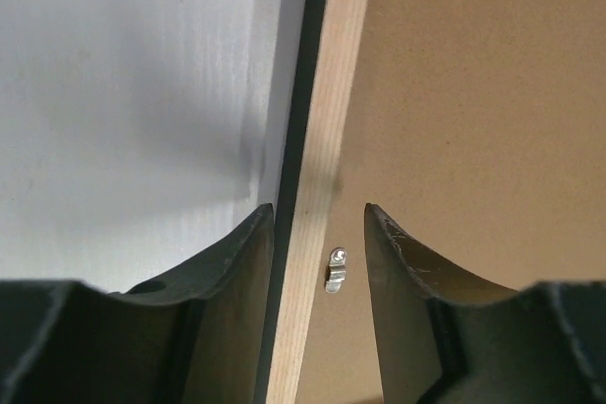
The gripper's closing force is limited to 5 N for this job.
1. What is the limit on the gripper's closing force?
5 N
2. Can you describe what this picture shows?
Two dark gripper fingers are held over a brown board with a pale wooden edge and a small metal clip, beside a whitish surface.
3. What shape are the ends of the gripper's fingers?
Tapered to a point
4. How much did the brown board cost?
I can't tell its price from the photo.
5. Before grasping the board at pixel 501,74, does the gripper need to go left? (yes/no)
no
